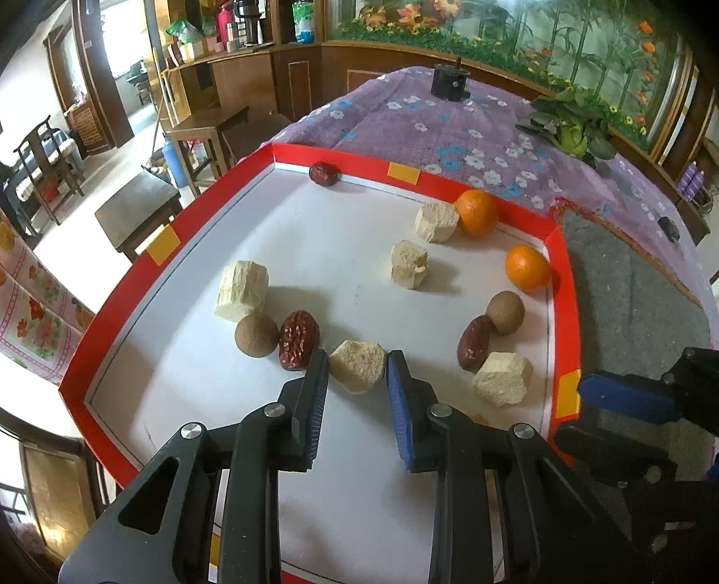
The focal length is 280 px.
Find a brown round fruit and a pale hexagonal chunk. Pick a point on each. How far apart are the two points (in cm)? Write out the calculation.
Brown round fruit: at (256, 335), depth ≈ 11.8 cm
Pale hexagonal chunk: at (358, 366), depth ≈ 11.7 cm
Gap across the image ≈ 4.7 cm
Depth gap = 11.8 - 11.7 = 0.1 cm
Total distance = sqrt(gap across the image^2 + depth gap^2) = sqrt(4.7^2 + 0.1^2) = 4.7 cm
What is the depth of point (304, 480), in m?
0.102
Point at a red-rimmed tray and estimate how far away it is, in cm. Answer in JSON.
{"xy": [564, 270], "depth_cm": 15.0}
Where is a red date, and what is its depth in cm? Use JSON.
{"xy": [298, 339], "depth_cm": 12.2}
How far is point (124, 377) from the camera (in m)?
0.117
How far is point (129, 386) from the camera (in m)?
0.115
